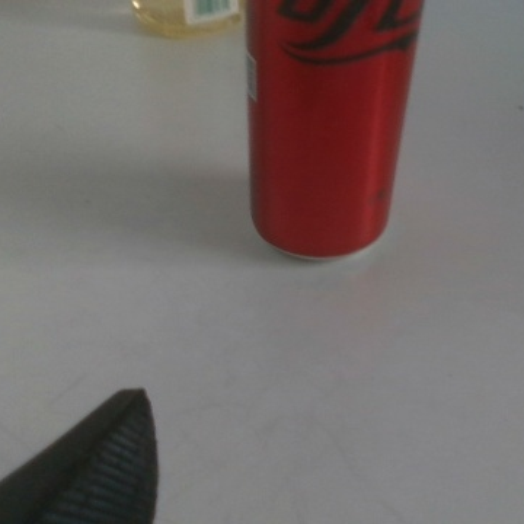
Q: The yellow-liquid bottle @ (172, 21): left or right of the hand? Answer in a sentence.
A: The lateral correction needed for the yellow-liquid bottle @ (172, 21) is to the left.
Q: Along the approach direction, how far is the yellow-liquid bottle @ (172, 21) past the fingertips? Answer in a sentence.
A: Along the gripper's pointing direction, the yellow-liquid bottle @ (172, 21) lies ahead of the fingertips by 32.8 centimetres.
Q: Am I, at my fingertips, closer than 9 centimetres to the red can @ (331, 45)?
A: no
